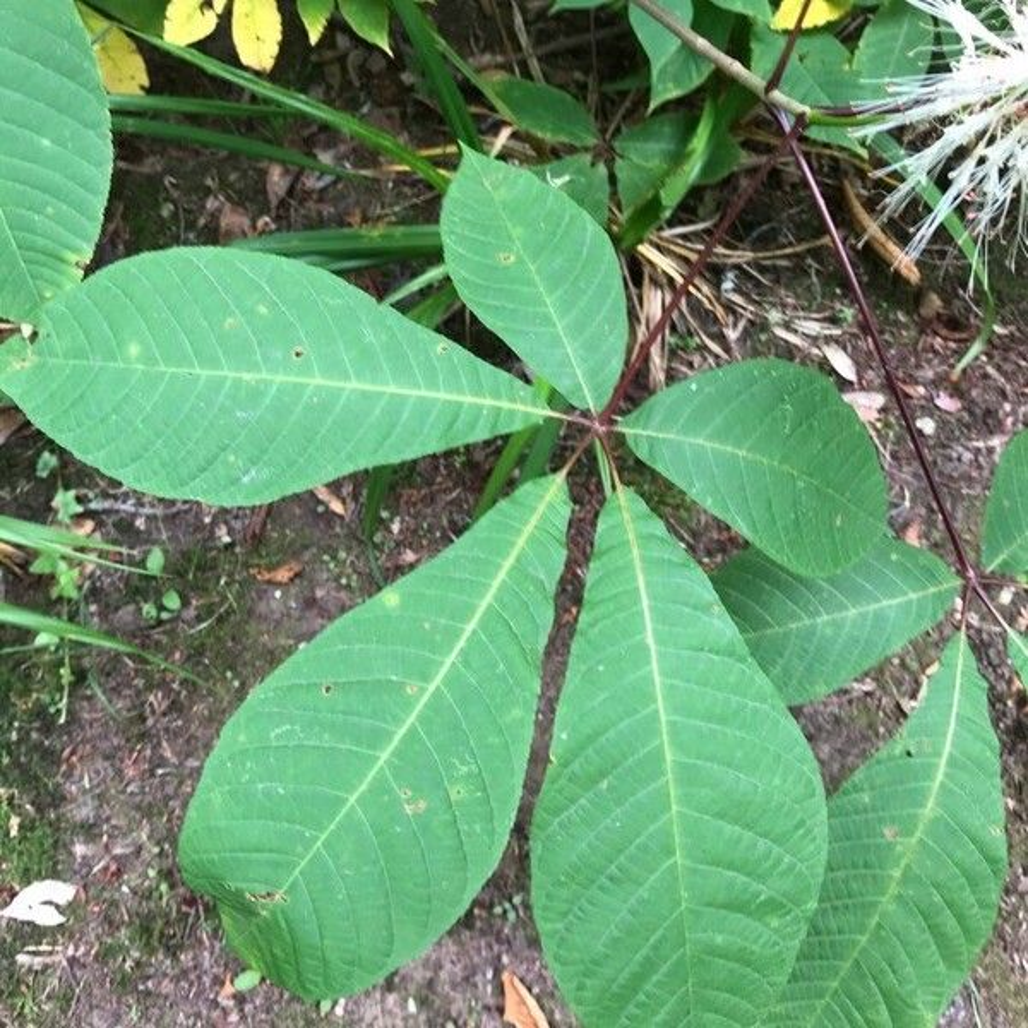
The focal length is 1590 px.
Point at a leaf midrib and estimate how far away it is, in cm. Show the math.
Pixel: (310, 384)
Edge pixels: (38, 358), (562, 415)
Span in the image = √((562 − 38)² + (415 − 358)²) = 527 px
Physical span ≈ 14.6 cm
Distance from the camera = focal length × physical span ÷ span in the image = 1590 × 14.6 ÷ 527 = 44.0 cm
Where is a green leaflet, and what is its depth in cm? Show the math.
Pixel: (384, 759)
Edge pixels: (251, 965), (559, 477)
Span in the image = √((559 − 251)² + (965 − 477)²) = 577 px
Physical span ≈ 15.0 cm
Distance from the camera = focal length × physical span ÷ span in the image = 1590 × 15.0 ÷ 577 = 41.3 cm
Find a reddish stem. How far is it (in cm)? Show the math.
Pixel: (881, 352)
Edge pixels: (782, 112), (987, 602)
Span in the image = √((987 − 782)² + (602 − 112)²) = 531 px
Physical span ≈ 17.1 cm
Distance from the camera = focal length × physical span ÷ span in the image = 1590 × 17.1 ÷ 531 = 51.2 cm
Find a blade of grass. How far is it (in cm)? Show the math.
Pixel: (307, 108)
Edge pixels: (136, 33), (448, 177)
Span in the image = √((448 − 136)² + (177 − 33)²) = 344 px
Physical span ≈ 13.5 cm
Distance from the camera = focal length × physical span ÷ span in the image = 1590 × 13.5 ÷ 344 = 62.4 cm
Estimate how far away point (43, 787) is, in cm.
64.5
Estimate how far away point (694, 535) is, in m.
0.688
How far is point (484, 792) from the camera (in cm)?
41.7
